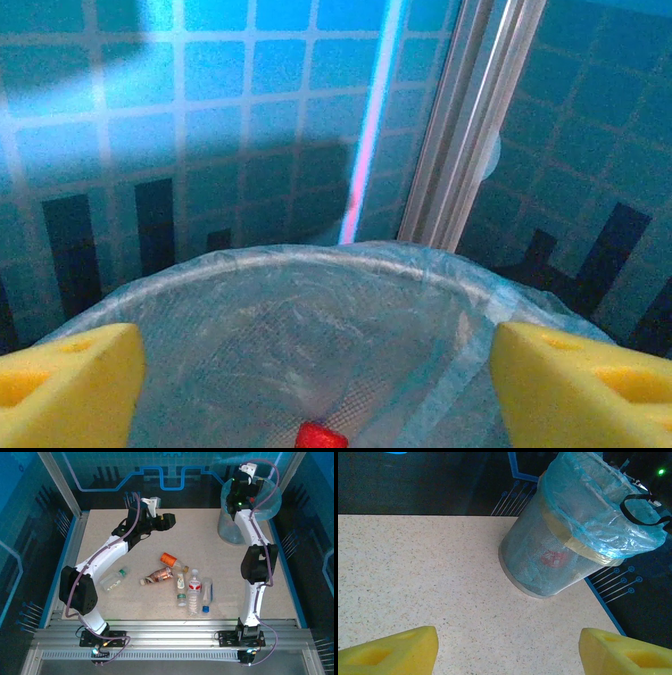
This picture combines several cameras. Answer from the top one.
* **remaining stroke from fingertips to the pale blue plastic bag at column 320, row 258:** 4.5 inches
